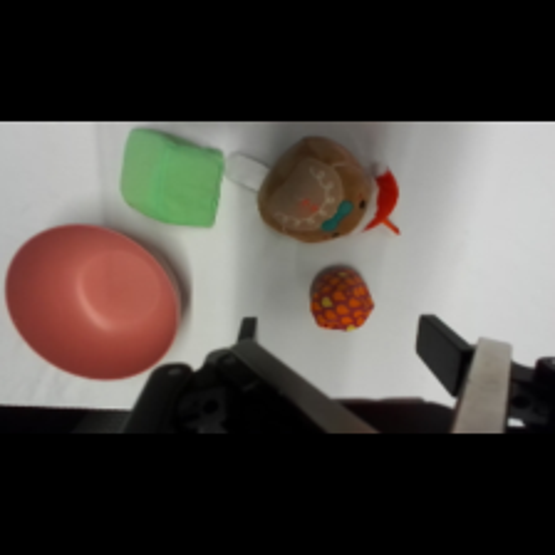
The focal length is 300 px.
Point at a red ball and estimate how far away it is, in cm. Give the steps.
Position in the image: (343, 298)
Edges: (341, 266), (341, 330)
Size in the image = 330 - 266 = 64 px
True size ~ 7.2 cm
Distance from the camera = focal length * true size / size in the image = 300 * 7.2 / 64 = 33.8 cm
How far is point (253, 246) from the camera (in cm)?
35.2
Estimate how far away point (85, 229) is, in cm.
29.5
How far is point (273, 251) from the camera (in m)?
0.354
